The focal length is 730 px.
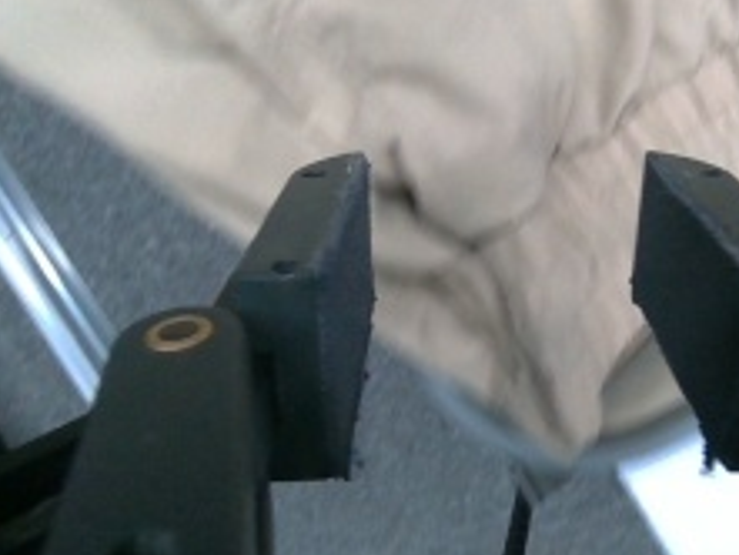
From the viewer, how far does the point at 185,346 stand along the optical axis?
7.6cm

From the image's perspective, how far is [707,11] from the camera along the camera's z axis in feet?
0.659

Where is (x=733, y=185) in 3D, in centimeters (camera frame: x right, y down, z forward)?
(5.0, -1.3, 9.3)

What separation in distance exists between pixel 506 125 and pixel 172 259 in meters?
0.817

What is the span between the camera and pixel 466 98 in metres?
0.222

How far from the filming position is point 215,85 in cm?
23.8

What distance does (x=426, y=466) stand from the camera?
99.3 cm

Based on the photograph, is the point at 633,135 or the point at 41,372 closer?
the point at 633,135

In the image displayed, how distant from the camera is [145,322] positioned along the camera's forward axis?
0.263ft

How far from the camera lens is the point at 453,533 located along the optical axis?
1006mm

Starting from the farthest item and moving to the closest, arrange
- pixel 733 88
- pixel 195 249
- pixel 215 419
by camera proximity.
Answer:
pixel 195 249
pixel 733 88
pixel 215 419

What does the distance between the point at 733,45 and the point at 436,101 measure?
0.091 metres

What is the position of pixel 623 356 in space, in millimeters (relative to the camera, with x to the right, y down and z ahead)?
(82, 25, 226)

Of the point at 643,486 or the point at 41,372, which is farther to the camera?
the point at 41,372

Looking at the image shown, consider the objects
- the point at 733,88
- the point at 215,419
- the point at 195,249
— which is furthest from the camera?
the point at 195,249

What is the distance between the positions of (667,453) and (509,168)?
0.103m

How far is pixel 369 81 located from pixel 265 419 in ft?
0.551

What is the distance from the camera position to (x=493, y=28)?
218 millimetres

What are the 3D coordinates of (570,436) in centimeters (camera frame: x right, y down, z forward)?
(6.4, 5.1, 22.6)

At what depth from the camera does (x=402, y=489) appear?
100.7cm

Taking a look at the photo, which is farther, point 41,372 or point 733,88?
point 41,372

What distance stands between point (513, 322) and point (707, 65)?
0.321ft

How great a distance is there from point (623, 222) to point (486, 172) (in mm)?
45
